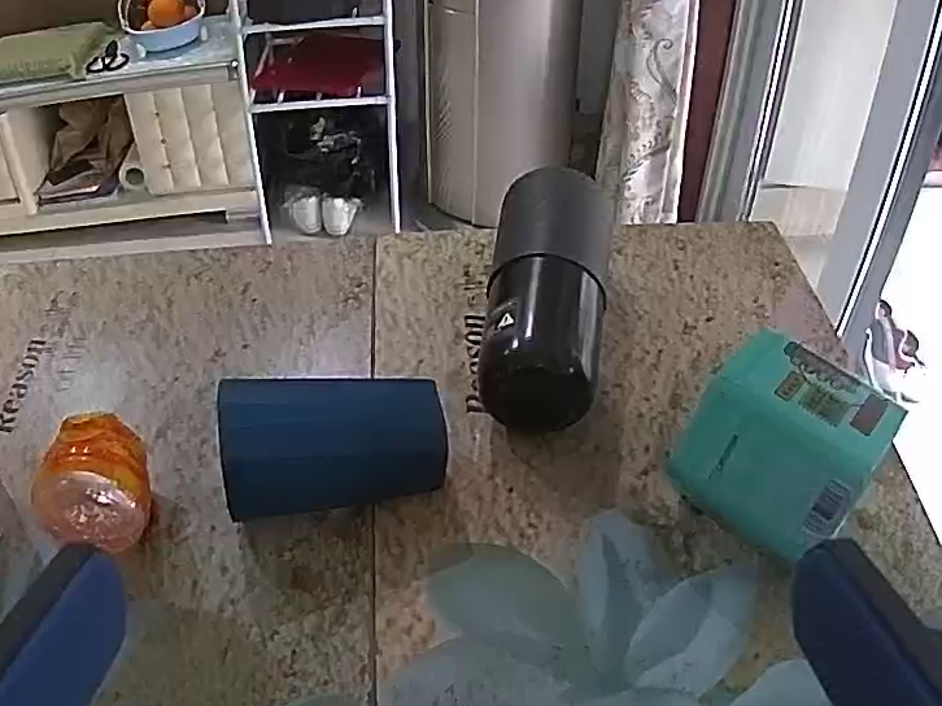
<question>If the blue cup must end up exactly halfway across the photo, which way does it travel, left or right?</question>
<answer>Right.</answer>
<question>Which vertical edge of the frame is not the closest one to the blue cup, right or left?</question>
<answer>Right.</answer>
